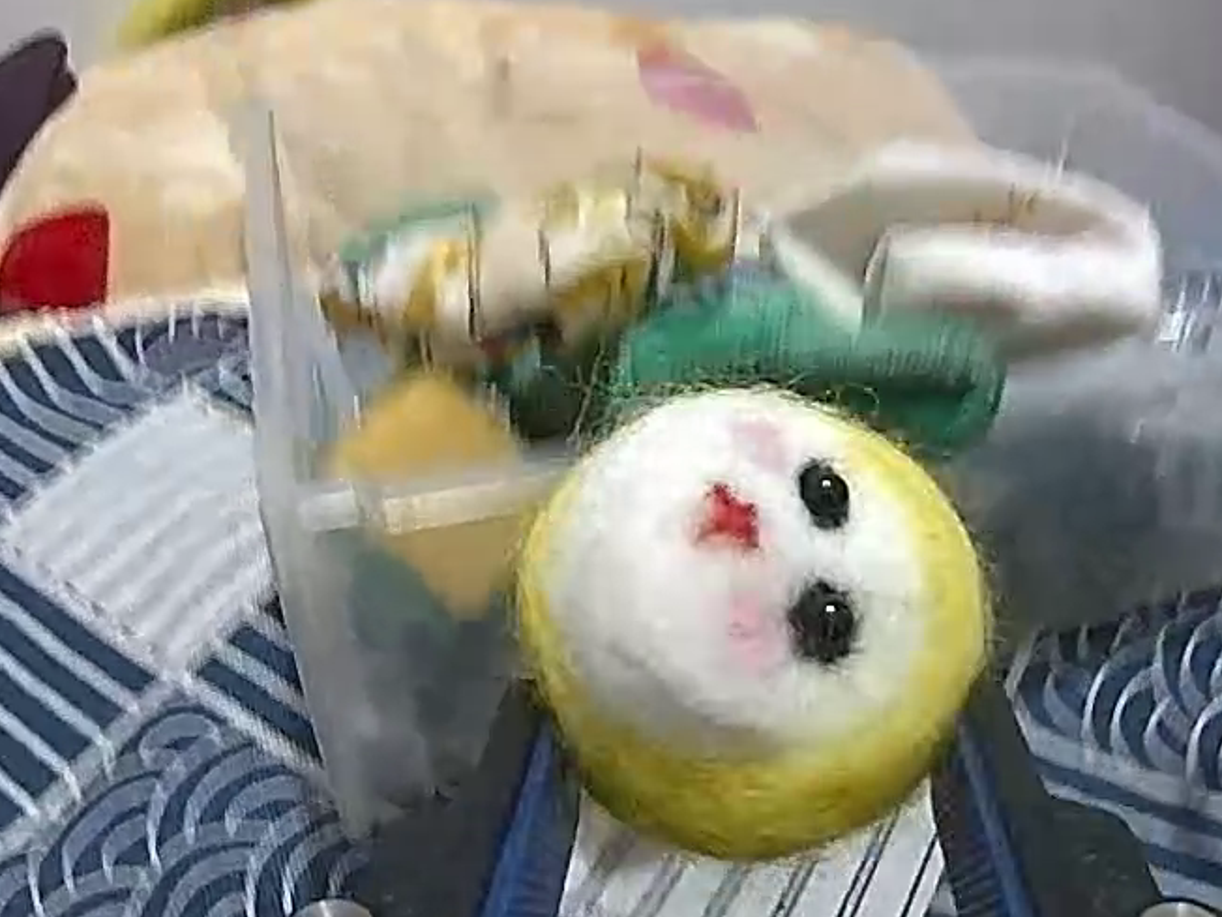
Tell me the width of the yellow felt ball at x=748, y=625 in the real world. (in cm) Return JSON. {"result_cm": 4.5}
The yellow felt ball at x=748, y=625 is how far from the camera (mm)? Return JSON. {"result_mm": 101}
